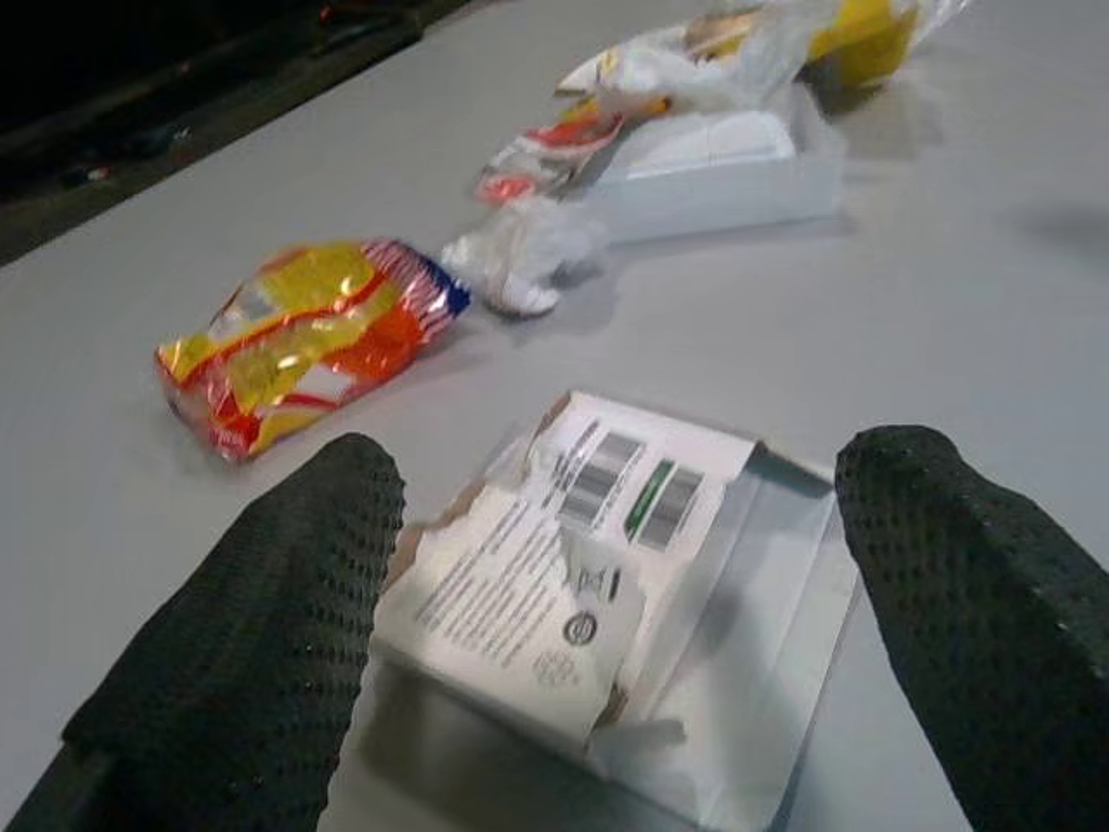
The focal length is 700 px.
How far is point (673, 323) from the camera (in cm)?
28.0
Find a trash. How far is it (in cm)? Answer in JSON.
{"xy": [333, 316], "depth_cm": 30.1}
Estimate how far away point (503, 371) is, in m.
0.28
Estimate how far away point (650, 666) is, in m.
0.17
